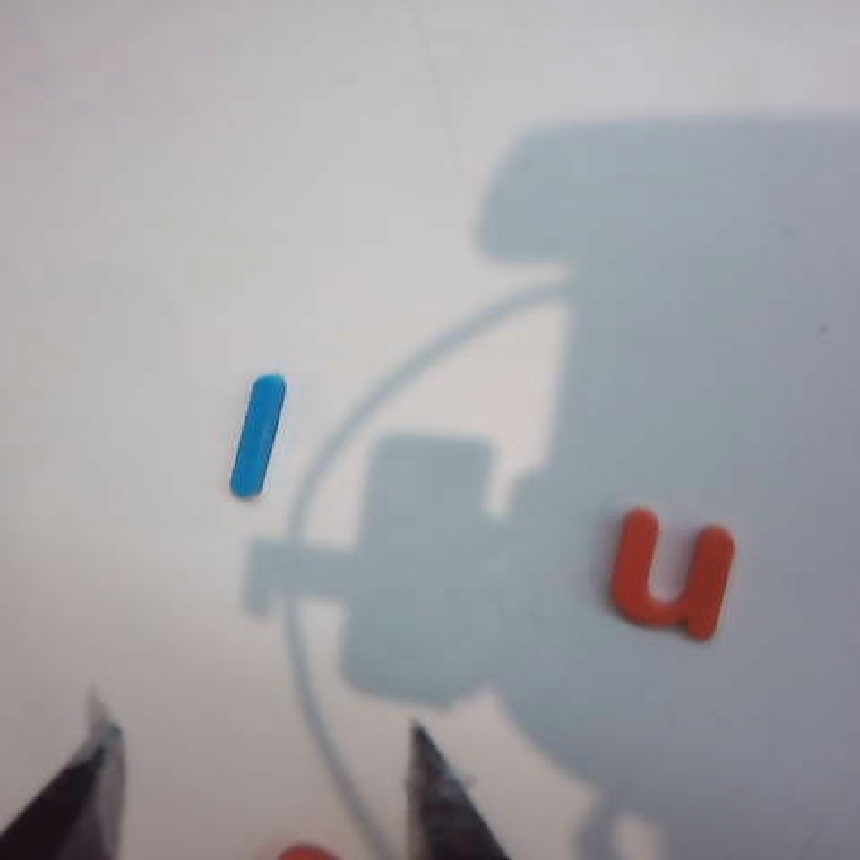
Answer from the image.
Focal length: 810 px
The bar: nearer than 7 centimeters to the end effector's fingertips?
No.
